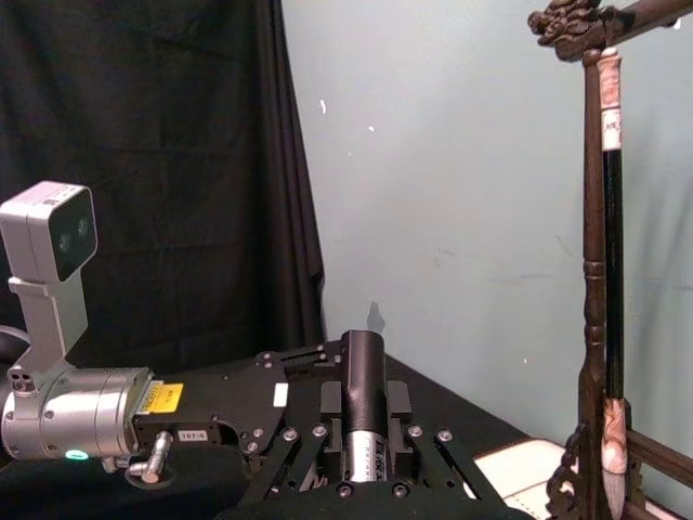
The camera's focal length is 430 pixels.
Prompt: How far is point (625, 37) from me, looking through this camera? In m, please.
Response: 0.217 meters

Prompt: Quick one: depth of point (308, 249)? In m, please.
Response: 0.843 meters

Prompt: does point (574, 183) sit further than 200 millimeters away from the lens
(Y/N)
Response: Y

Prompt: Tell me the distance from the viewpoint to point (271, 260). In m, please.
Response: 0.863 meters

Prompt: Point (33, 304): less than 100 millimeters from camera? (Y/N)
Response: N

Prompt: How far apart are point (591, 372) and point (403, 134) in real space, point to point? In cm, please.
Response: 40.3 centimeters

